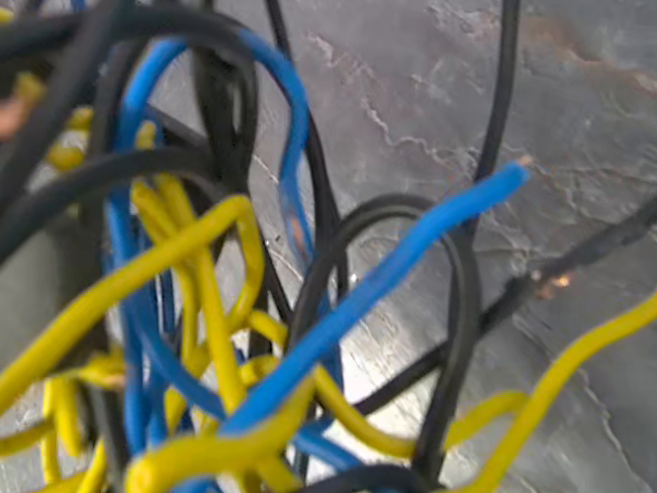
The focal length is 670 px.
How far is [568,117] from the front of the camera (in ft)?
0.551

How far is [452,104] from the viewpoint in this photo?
185 millimetres

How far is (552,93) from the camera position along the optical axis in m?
0.171

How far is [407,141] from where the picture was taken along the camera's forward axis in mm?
191

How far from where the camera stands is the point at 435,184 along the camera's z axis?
185mm

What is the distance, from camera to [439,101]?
0.612ft
